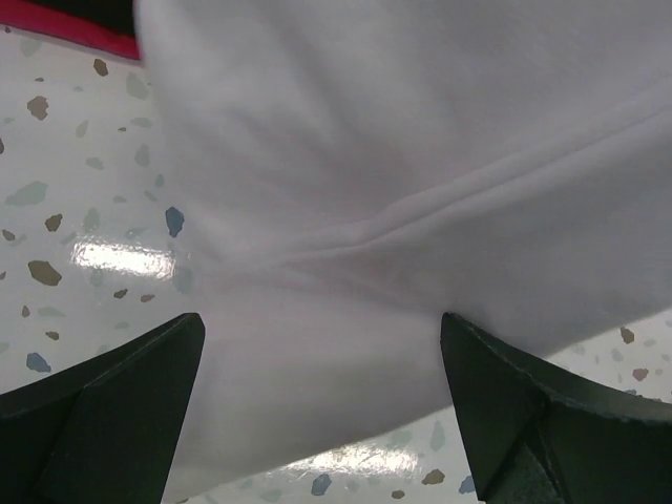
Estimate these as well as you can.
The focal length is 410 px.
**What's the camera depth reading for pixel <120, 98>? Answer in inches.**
11.5 inches

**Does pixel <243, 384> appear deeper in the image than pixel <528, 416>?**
Yep

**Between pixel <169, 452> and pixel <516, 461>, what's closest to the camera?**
Pixel <516, 461>

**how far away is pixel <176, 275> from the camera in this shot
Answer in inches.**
11.1 inches

